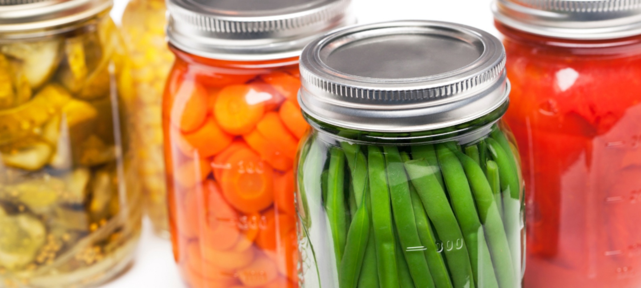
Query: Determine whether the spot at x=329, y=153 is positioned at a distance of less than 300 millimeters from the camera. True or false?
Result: False
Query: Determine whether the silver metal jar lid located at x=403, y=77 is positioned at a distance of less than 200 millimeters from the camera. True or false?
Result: False
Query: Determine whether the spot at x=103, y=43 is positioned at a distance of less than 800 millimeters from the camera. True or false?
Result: True
